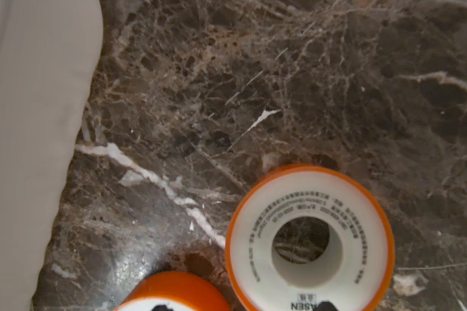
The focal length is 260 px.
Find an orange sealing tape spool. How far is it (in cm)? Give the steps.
Position in the image: (280, 289)
Edges: (227, 269), (390, 228)
Apparent size = sqrt((390 - 227)^2 + (269 - 228)^2) = 168 px
Real size: about 7.3 cm
Distance = focal length * real size / apparent size = 260 * 7.3 / 168 = 11.3 cm
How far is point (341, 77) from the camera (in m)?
0.12
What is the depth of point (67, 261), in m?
0.15
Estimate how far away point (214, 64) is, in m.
0.13
